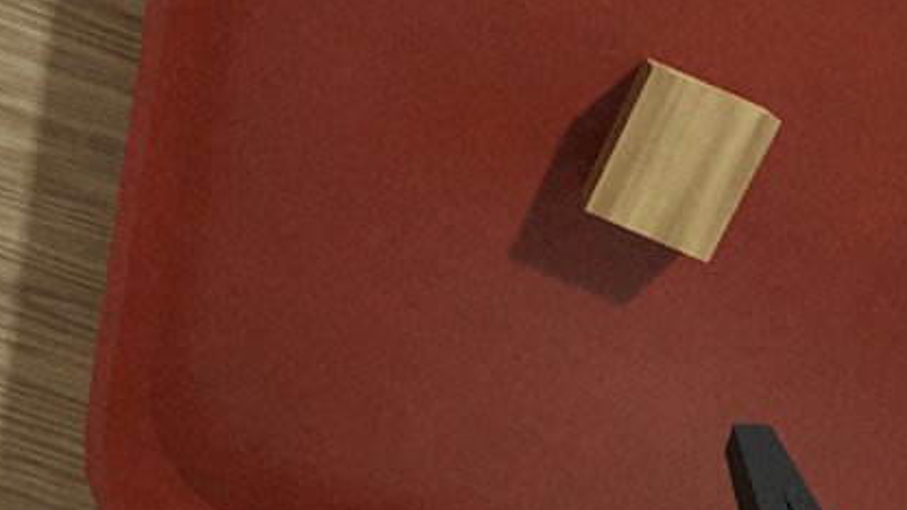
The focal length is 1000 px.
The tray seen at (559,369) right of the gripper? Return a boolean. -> True
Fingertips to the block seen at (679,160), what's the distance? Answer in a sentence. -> From the fingertips, the distance to the block seen at (679,160) comes to 16.6 cm.
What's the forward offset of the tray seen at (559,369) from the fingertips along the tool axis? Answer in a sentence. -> For the fingertips to be even with the tray seen at (559,369), the arm must advance 12.5 cm.
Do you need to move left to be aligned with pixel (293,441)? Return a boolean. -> True
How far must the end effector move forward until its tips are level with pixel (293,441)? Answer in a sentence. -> Ignoring sideways offset, pixel (293,441) is ahead of the fingertips along the gripper's pointing direction by 12.0 cm.
